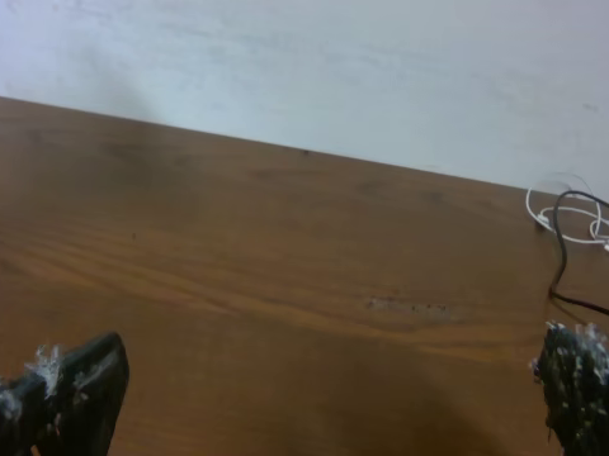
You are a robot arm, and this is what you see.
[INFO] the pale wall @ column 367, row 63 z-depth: 542mm
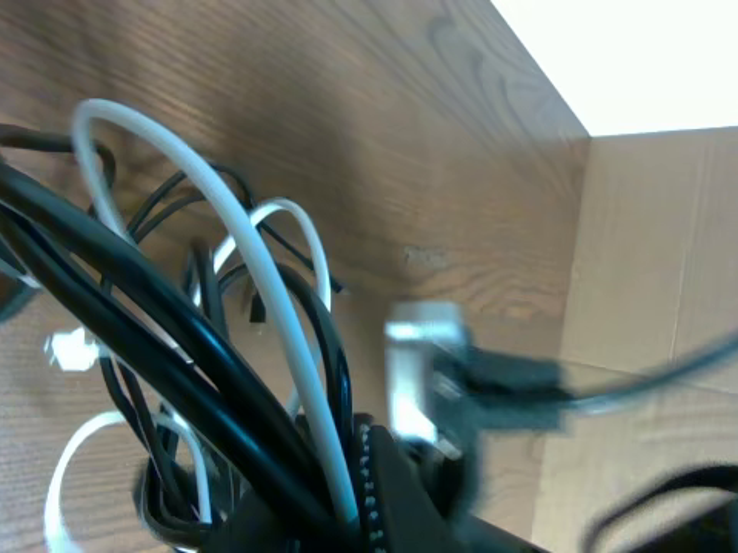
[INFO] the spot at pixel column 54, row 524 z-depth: 249mm
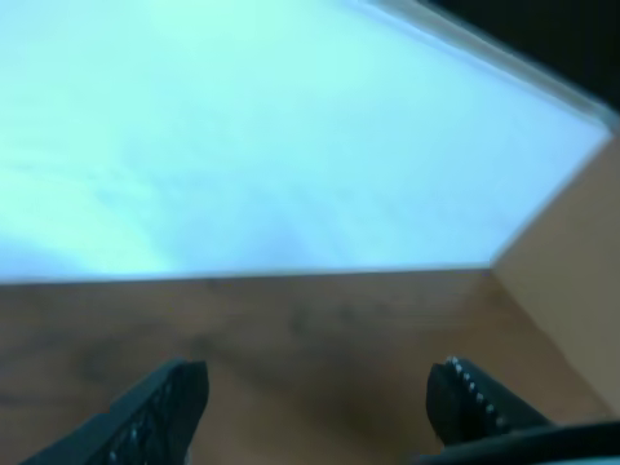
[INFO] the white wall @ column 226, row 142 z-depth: 414mm
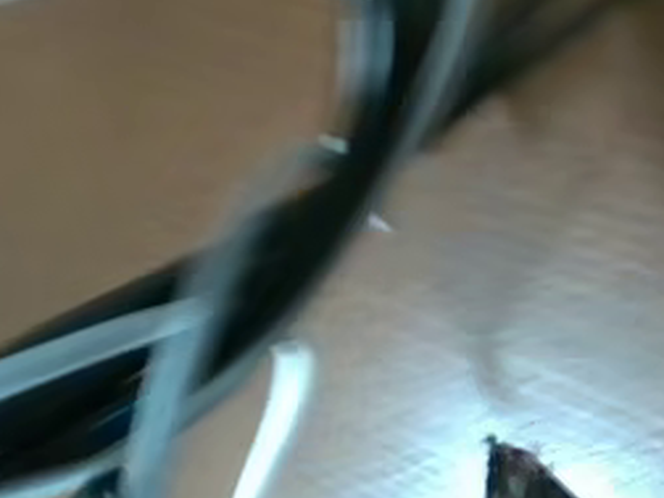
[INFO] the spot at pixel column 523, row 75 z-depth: 181mm
